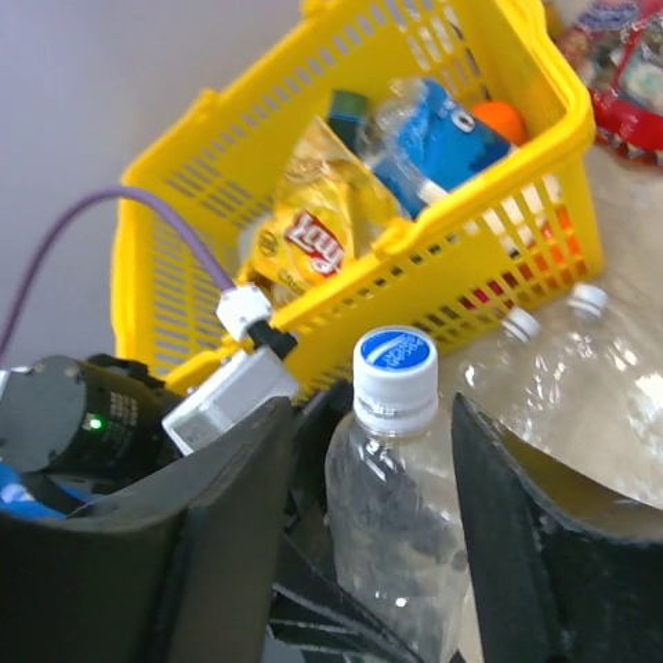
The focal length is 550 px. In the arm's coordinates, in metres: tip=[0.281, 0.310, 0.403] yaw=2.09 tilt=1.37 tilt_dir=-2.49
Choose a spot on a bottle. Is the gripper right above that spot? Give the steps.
Bottle: pixel (394, 507)
Going straight down, the gripper lands at: (631, 537)
Offset right in the image ≈ -0.038 m
Offset up in the image ≈ -0.014 m (measured in the arm's xy plane; from this camera angle, the point appears above the landing spot)
Image right, in the arm's axes = (cos(yaw), sin(yaw)) = (cos(2.09), sin(2.09)) = (-0.496, 0.868)
Image up, in the arm's axes = (-sin(yaw), cos(yaw)) = (-0.868, -0.496)
Move = offset right * image right + offset up * image up = -0.038 * (-0.496, 0.868) + (-0.014) * (-0.868, -0.496) = (0.031, -0.026) m
New position = tip + move = (0.281, 0.310) + (0.031, -0.026) = (0.312, 0.284) m
Distance to move = sqrt(0.031^2 + (-0.026)^2) = 0.040 m
Lined up (within 0.02 m)? 0.040 >= 0.02, so no
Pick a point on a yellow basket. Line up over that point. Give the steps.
Yellow basket: pixel (442, 272)
Going straight down, the gripper lands at: (631, 537)
Offset right in the image ≈ -0.075 m
Offset up in the image ≈ 0.189 m
Image right, in the arm's axes = (cos(yaw), sin(yaw)) = (cos(2.09), sin(2.09)) = (-0.496, 0.868)
Image up, in the arm's axes = (-sin(yaw), cos(yaw)) = (-0.868, -0.496)
Move = offset right * image right + offset up * image up = -0.075 * (-0.496, 0.868) + 0.189 * (-0.868, -0.496) = (-0.127, -0.159) m
New position = tip + move = (0.281, 0.310) + (-0.127, -0.159) = (0.154, 0.151) m
Distance to move = sqrt((-0.127)^2 + (-0.159)^2) = 0.203 m
Lined up to begin with (within 0.02 m)? 0.203 >= 0.02, so no
